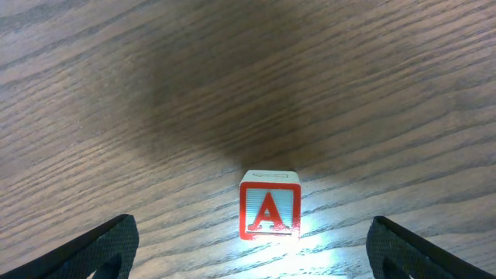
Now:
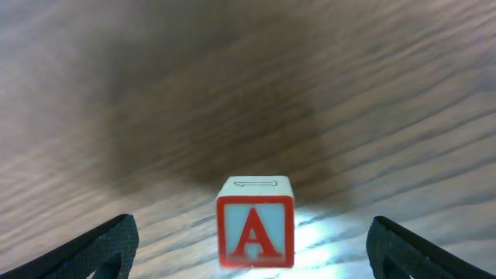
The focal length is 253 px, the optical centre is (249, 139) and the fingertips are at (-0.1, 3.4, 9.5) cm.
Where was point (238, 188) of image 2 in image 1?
[257, 177]
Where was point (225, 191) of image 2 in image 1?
[246, 179]
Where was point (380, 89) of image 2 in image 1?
[375, 104]
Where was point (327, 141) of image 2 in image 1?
[330, 144]
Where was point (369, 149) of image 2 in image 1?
[364, 152]
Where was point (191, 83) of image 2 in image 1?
[221, 91]
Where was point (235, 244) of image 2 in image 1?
[252, 221]
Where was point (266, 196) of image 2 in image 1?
[279, 183]
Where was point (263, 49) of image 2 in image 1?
[281, 67]
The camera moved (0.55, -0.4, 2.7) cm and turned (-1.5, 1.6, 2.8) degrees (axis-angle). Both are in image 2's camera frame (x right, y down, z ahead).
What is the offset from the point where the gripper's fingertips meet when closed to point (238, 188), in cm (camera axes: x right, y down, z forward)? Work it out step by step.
In image 1: (257, 177)
Lens distortion: small
Corrected for the turn = (257, 177) rotated by (1.5, -1.6, -2.8) degrees = (252, 170)
Shift in y = 170 - 188 = -18 px
Pixels from centre = 170 - 139 = 31 px
Depth = (focal length * move down - pixels from centre * move ahead) / shift = (253 * (-0.4) - 31 * 2.7) / (-18) = (-101.2 - 83.7) / (-18) = -184.9 / (-18) = 10.3 cm
Right of the camera = (x - centre x) * depth / focal length = (238 - 249) * 10.3 / 253 = -0.4 cm
Down from the camera = (y - centre y) * depth / focal length = (188 - 139) * 10.3 / 253 = 2.0 cm
Offset = (right, down, depth) - fingertips = (-0.4, 2.0, 10.3) - (-0.1, 3.4, 9.5) = (-0.3, -1.4, 0.8) cm
Between the fingers? maybe
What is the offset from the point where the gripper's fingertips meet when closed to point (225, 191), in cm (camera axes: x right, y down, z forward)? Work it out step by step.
In image 1: (246, 179)
Lens distortion: small
Corrected for the turn = (246, 179) rotated by (1.5, -1.6, -2.8) degrees = (241, 173)
Shift in y = 173 - 191 = -18 px
Pixels from centre = 173 - 139 = 34 px
Depth = (focal length * move down - pixels from centre * move ahead) / shift = (253 * (-0.4) - 34 * 2.7) / (-18) = (-101.2 - 91.8) / (-18) = -193 / (-18) = 10.7 cm
Right of the camera = (x - centre x) * depth / focal length = (225 - 249) * 10.7 / 253 = -1.0 cm
Down from the camera = (y - centre y) * depth / focal length = (191 - 139) * 10.7 / 253 = 2.2 cm
Offset = (right, down, depth) - fingertips = (-1.0, 2.2, 10.7) - (-0.1, 3.4, 9.5) = (-0.9, -1.2, 1.2) cm
Between the fingers? no
